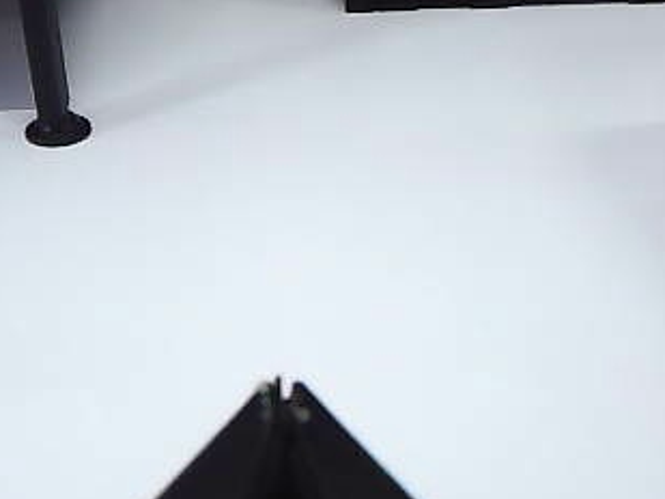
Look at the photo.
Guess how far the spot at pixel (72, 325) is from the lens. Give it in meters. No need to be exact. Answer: about 0.31 m
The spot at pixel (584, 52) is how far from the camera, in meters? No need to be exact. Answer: about 0.50 m
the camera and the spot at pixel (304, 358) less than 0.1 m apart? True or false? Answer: false
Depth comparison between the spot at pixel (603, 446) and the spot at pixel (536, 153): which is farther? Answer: the spot at pixel (536, 153)
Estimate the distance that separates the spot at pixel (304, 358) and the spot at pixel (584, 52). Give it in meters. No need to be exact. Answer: about 0.28 m
